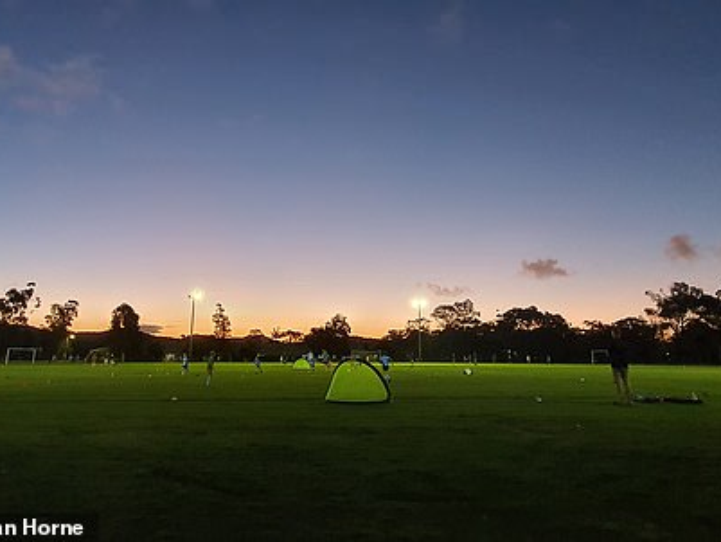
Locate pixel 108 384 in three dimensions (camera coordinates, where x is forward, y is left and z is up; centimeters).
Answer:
(3345, 1231, -555)

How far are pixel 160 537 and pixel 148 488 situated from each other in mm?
2081

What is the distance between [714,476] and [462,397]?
15667 mm

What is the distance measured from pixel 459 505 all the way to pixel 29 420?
11.9m

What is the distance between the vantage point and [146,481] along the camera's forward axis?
26.6 ft

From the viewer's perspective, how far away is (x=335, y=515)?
21.4ft

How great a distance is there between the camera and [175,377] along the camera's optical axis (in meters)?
44.6

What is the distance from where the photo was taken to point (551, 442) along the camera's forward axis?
11.9m

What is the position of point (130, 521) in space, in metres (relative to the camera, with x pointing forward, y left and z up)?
(6.24, 2.10, -2.28)

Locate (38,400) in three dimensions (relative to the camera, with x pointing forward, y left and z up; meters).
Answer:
(22.02, 10.38, -4.18)

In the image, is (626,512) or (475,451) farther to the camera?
(475,451)

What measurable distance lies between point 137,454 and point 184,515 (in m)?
4.08

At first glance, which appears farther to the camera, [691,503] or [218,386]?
[218,386]

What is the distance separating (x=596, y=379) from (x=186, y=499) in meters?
39.9

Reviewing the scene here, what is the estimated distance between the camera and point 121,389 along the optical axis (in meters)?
28.5

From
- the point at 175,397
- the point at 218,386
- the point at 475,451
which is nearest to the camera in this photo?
the point at 475,451

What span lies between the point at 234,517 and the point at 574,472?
15.3 feet

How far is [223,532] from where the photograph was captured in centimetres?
593

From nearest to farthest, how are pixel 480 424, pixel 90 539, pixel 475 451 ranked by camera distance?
1. pixel 90 539
2. pixel 475 451
3. pixel 480 424

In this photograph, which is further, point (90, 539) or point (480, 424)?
point (480, 424)

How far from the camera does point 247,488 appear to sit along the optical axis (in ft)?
25.4

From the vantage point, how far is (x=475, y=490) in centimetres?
774

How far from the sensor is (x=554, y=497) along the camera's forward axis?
291 inches
